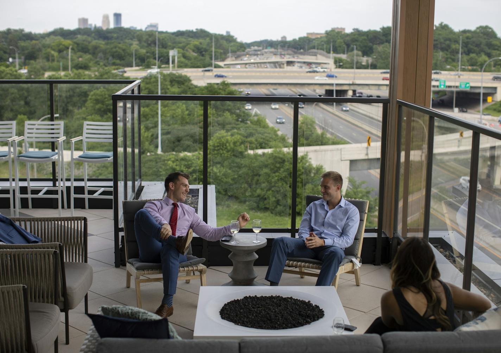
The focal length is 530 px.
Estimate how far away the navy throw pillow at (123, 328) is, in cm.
223.6
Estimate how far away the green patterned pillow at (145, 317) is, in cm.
232.8
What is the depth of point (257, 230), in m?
4.426
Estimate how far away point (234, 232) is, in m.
4.340
